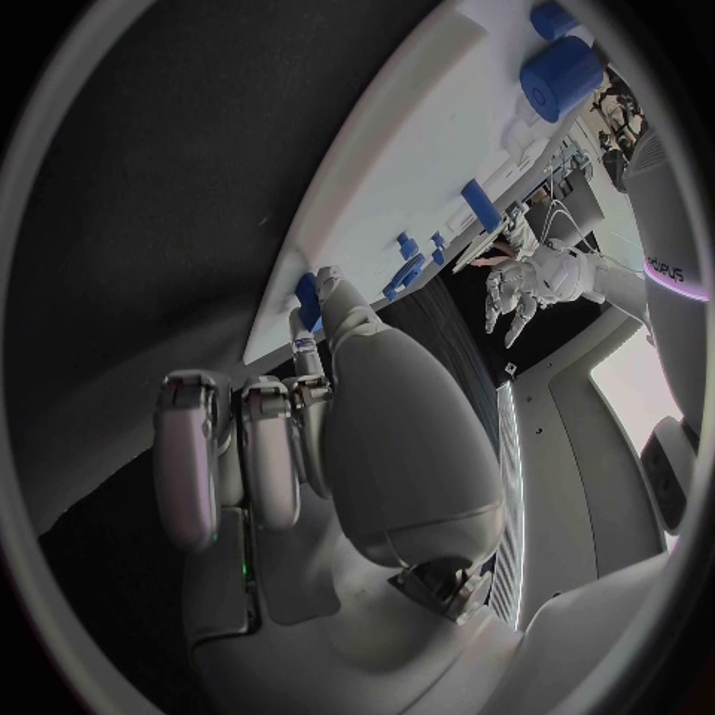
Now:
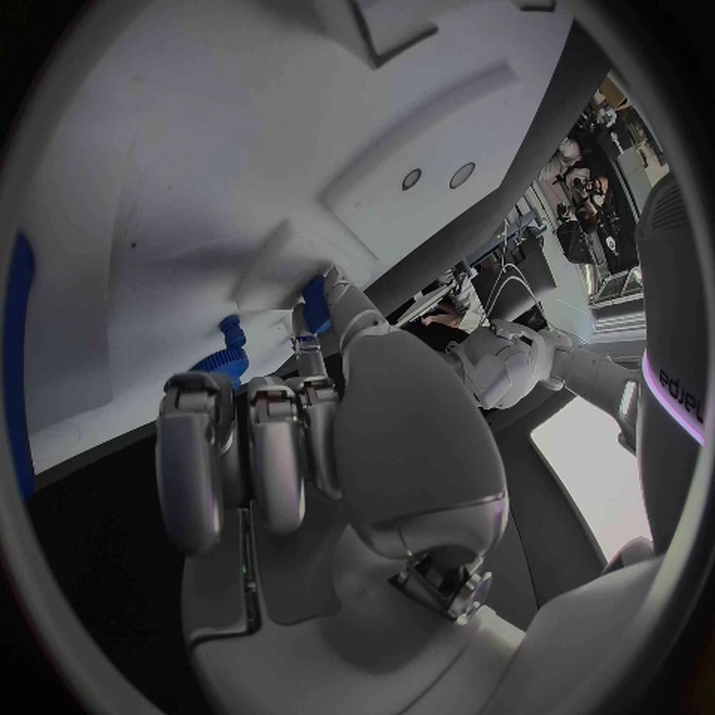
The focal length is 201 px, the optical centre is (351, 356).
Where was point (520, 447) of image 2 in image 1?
[579, 385]
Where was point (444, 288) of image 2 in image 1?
[499, 226]
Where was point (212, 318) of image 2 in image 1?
[433, 231]
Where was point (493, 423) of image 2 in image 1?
[554, 362]
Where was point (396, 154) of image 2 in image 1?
[505, 170]
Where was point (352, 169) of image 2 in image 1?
[491, 176]
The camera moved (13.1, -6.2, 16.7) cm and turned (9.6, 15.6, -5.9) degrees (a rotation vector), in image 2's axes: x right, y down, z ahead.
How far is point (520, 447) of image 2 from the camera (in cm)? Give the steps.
Same point in image 1: (579, 385)
Lens distortion: too large to triangulate
Estimated depth ≈ 170.2 cm
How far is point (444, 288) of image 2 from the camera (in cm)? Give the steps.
Same point in image 1: (499, 226)
Lens distortion: too large to triangulate
Estimated depth ≈ 139.0 cm
